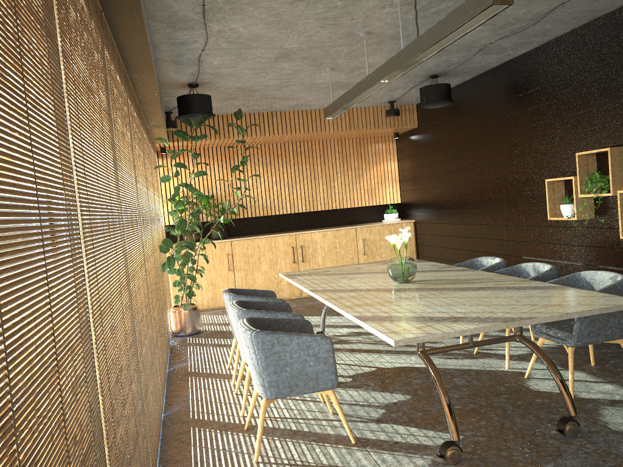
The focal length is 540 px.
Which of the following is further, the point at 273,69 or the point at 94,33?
the point at 273,69

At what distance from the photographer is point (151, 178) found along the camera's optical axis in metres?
7.29

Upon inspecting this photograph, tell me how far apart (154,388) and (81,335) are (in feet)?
9.02

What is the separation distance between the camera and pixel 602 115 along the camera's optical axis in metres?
5.87

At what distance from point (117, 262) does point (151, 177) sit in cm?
474

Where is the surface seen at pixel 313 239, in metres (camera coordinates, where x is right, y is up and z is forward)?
(0.03, -0.11, 10.44)

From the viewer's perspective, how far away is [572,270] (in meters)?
6.57

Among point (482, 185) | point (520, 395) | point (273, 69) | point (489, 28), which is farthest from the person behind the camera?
point (482, 185)

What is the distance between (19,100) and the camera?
52.1 inches

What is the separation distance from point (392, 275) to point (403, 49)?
6.80ft

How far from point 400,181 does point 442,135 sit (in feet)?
6.91

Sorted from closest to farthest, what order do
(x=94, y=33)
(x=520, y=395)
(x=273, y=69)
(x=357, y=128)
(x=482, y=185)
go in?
(x=94, y=33) < (x=520, y=395) < (x=273, y=69) < (x=482, y=185) < (x=357, y=128)

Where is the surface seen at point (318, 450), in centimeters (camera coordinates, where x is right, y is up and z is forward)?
(5, -157, 391)

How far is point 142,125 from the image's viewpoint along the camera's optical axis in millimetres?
6329

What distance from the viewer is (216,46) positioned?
5577 millimetres

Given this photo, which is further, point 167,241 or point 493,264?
point 167,241

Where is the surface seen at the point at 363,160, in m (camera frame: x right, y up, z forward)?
(1.09, 1.52, 11.27)

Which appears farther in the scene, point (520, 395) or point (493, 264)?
point (493, 264)

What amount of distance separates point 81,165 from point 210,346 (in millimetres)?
5485

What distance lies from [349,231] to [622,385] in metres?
6.44

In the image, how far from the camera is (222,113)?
937 cm

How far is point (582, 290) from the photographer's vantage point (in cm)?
416

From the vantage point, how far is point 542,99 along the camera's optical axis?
6.77m
